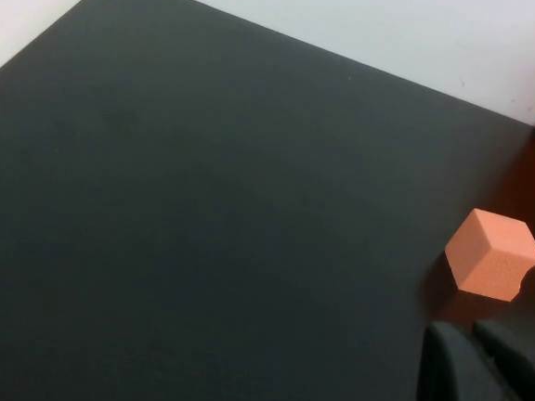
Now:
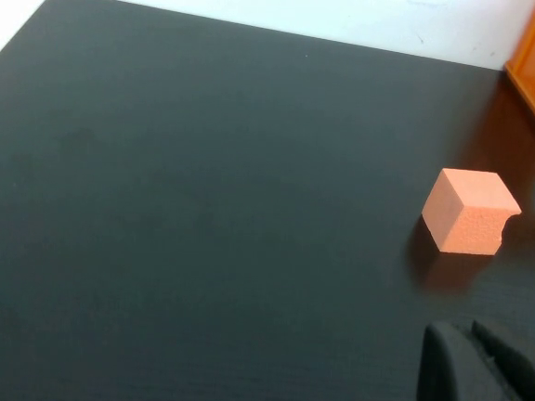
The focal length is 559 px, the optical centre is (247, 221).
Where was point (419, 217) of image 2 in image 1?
[441, 253]
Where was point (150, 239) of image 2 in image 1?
[178, 226]
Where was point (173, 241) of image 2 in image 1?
[201, 232]
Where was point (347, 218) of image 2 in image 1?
[372, 241]
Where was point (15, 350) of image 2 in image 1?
[36, 309]
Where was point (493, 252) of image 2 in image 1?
[509, 299]
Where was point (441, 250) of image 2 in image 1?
[460, 288]
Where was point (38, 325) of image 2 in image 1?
[62, 289]
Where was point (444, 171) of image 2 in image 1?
[475, 211]
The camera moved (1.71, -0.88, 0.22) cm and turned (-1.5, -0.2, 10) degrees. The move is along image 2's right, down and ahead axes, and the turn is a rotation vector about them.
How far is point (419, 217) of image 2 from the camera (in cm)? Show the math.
Same point in image 1: (441, 253)
Lens distortion: small
With the camera's turn undone = (441, 253) rotated by (1.5, 0.2, -10) degrees = (444, 204)
Disparity in x = 444 − 419 = 25 px
Pixels from centre = 444 − 247 = 197 px
Depth = (focal length × move right − pixels from centre × move ahead) ÷ disparity = (559 × 1.71 − 197 × 0.22) ÷ 25 = (955.89 − 43.34) ÷ 25 = 912.55 ÷ 25 = 36.5 cm
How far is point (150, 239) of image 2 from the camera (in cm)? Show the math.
Same point in image 1: (178, 226)
Lens distortion: small
With the camera's turn undone = (178, 226) rotated by (1.5, 0.2, -10) degrees = (181, 223)
Disparity in x = 181 − 150 = 31 px
Pixels from centre = 181 − 247 = -66 px
Depth = (focal length × move right − pixels from centre × move ahead) ÷ disparity = (559 × 1.71 − (-66) × 0.22) ÷ 31 = (955.89 − (-14.52)) ÷ 31 = 970.41 ÷ 31 = 31.3 cm
